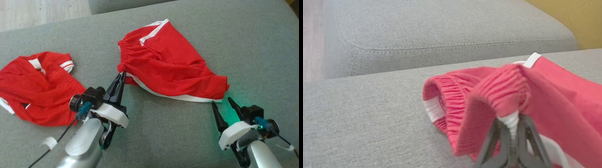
Q1. What distance is there between the surface at (493, 40) and the surface at (431, 9)? Measure in millimetres. Tell me briefly.
A1. Around 148 mm, point to point.

Q2. does the surface at (359, 86) exceed 100 mm in distance from the camera
A2. Yep

Q3. Less than 300 mm from the camera: is that where the surface at (312, 148) is?
A3. Yep

Q4. What is the distance between the surface at (312, 148) and the surface at (403, 30), measured point to point? Measure in millimetres. Tell me briefly.
A4. Estimated: 339 mm.

